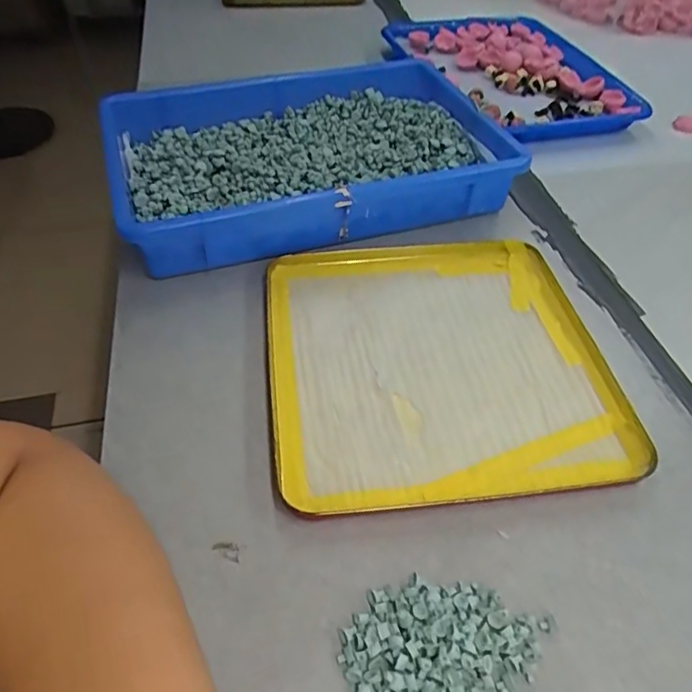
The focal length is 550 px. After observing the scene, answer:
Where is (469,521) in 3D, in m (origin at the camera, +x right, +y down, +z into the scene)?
(0.073, 0.104, 0.328)

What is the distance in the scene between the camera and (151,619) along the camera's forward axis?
8.85 inches

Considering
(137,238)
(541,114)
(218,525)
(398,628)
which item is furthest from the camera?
(541,114)

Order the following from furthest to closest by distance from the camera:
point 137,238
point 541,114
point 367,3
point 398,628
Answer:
1. point 367,3
2. point 541,114
3. point 137,238
4. point 398,628

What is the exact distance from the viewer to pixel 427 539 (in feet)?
1.047

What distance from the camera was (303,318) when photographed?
438 mm

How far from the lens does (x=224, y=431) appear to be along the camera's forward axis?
370 millimetres

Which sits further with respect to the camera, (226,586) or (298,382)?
(298,382)

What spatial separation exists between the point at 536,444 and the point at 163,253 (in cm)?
32.4

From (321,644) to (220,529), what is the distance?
0.283 ft

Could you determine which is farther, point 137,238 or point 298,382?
point 137,238

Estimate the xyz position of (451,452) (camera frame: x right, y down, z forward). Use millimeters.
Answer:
(68, 69, 358)

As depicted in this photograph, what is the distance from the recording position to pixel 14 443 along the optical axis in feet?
0.926

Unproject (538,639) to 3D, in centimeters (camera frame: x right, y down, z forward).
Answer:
(10.0, 15.2, 28.5)

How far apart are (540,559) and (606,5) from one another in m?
0.984

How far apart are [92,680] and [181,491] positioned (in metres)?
0.134

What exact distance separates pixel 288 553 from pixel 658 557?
8.36 inches

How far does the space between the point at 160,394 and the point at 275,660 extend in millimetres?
193

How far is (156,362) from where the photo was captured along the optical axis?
0.408m

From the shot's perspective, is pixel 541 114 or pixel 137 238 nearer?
pixel 137 238

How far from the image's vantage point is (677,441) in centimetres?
37.1

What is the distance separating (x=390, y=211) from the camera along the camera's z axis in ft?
1.625

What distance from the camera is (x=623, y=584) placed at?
306 mm
